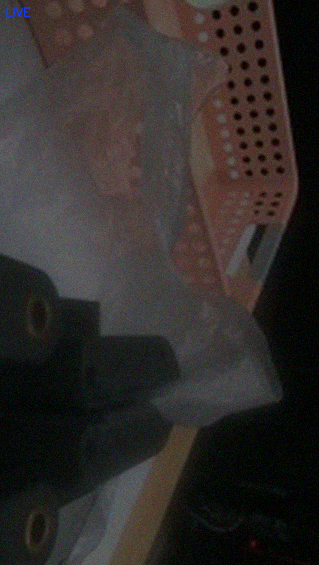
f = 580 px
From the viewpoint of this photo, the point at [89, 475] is 8 cm away.
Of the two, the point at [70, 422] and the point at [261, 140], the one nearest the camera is the point at [70, 422].
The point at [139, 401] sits 10 cm from the camera.
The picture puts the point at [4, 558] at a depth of 6 cm.
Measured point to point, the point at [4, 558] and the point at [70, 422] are 2 cm apart.
